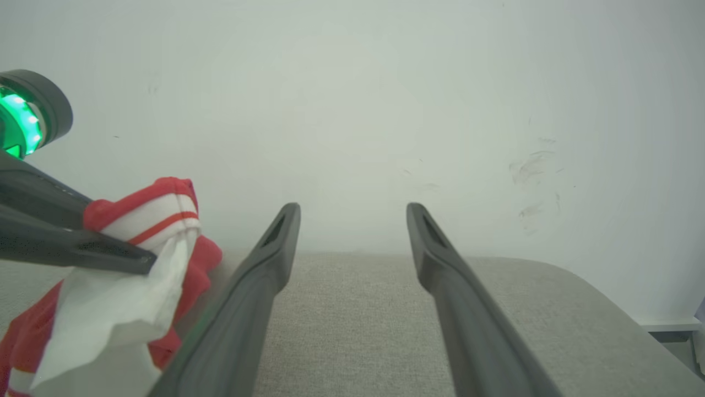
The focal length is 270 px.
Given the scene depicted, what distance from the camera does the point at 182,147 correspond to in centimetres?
54.2

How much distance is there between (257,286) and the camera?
0.073 meters

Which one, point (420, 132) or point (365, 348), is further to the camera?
point (420, 132)

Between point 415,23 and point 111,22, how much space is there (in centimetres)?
55.3

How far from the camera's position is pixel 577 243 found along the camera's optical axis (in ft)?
1.840

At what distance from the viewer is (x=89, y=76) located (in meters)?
0.506

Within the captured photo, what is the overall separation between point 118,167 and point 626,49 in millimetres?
1008

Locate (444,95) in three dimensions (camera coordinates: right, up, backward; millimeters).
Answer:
(169, 181, -483)

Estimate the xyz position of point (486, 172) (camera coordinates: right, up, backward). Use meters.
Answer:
(0.264, 0.045, -0.524)

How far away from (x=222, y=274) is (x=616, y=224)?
2.461 ft

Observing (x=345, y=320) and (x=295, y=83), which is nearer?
(x=345, y=320)

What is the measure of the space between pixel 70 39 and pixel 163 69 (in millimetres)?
199

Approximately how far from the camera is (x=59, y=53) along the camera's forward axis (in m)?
0.494

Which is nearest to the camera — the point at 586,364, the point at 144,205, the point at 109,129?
the point at 144,205

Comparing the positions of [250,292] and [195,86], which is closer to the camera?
[250,292]

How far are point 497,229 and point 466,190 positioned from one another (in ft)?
0.369

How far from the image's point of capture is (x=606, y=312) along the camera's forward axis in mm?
311

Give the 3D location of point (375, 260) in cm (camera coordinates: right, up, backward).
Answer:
(3.7, -9.8, -40.8)

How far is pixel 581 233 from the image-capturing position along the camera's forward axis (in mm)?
553

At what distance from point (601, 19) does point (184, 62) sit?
2.420ft

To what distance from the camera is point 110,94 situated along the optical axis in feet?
1.690

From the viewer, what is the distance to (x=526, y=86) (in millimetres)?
470

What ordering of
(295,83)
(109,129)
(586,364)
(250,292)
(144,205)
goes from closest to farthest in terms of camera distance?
(250,292), (144,205), (586,364), (295,83), (109,129)
